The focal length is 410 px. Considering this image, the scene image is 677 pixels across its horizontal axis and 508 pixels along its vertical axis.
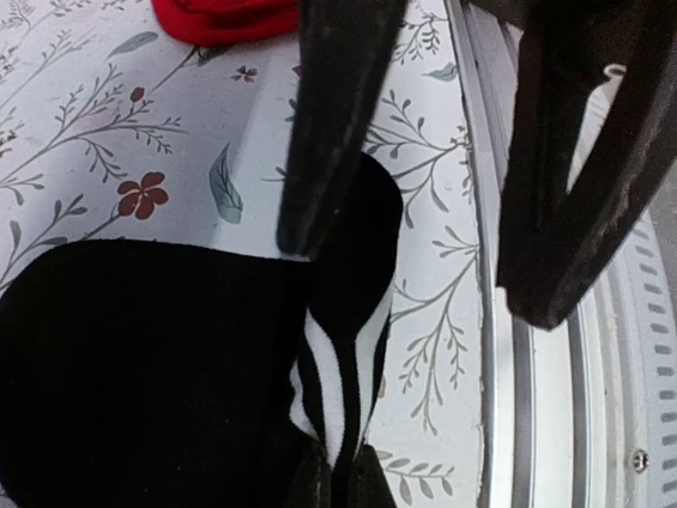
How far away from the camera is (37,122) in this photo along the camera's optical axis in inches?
4.80

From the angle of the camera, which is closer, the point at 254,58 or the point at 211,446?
the point at 211,446

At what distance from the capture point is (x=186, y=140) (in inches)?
5.30

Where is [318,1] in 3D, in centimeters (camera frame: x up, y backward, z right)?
(2.8, -3.9, -0.2)

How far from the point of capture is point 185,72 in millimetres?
148

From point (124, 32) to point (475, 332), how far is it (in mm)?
194

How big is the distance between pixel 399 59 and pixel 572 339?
15.2 centimetres

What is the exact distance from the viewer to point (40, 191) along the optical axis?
112 mm

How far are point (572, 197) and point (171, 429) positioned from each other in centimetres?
10.2

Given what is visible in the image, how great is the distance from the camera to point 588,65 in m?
0.072

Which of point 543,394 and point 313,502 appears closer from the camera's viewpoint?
point 313,502

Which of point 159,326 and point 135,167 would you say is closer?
point 159,326

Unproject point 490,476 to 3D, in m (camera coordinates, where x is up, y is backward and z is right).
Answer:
(-0.071, -0.112, 0.049)

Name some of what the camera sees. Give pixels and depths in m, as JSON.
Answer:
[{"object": "black socks", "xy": [138, 381], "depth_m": 0.095}]

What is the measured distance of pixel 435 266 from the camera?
0.139m

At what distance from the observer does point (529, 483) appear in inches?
4.50

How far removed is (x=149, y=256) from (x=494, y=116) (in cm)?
16.8

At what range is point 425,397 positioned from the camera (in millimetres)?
118
